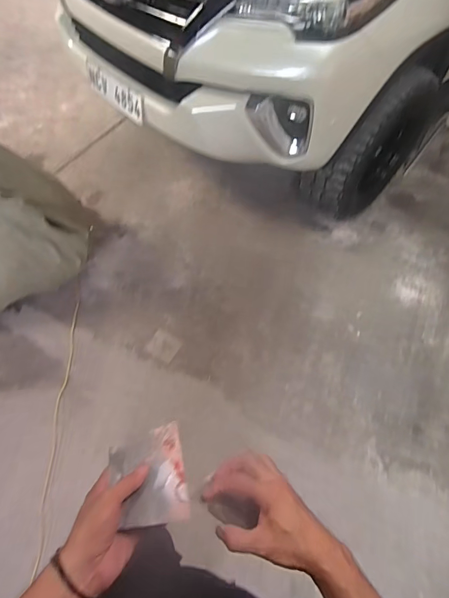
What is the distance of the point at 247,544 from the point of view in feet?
1.424

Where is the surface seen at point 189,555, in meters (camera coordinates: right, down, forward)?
(-0.105, 0.765, 1.147)

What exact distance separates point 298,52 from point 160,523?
1.381m

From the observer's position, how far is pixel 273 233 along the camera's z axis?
6.853 ft

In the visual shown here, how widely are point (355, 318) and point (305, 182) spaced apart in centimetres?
70.8

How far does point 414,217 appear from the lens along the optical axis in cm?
216.5

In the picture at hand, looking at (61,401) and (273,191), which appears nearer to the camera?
(61,401)

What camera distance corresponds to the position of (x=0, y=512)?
1173mm

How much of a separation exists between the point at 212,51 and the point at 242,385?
123.0 centimetres

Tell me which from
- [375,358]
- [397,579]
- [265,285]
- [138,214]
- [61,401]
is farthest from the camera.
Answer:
[138,214]

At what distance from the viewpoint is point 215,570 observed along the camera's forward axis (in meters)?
1.130

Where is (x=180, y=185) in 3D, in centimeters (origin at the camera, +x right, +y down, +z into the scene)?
(-25.1, -65.4, 222.0)

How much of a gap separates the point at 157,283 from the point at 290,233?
776 millimetres

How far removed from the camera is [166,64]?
135.6cm

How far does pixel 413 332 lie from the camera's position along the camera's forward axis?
1.756 m

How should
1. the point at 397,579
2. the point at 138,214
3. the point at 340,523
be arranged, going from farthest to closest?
the point at 138,214 → the point at 340,523 → the point at 397,579

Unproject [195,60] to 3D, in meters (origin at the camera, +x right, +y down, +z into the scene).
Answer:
(-0.101, -0.825, 1.332)

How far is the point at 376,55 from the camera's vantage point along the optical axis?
1.362 metres

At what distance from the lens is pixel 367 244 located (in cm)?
207.7

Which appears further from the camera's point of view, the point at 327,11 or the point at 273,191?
the point at 273,191

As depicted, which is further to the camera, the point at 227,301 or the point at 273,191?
the point at 273,191

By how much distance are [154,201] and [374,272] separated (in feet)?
4.008

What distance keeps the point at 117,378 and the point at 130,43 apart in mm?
1251
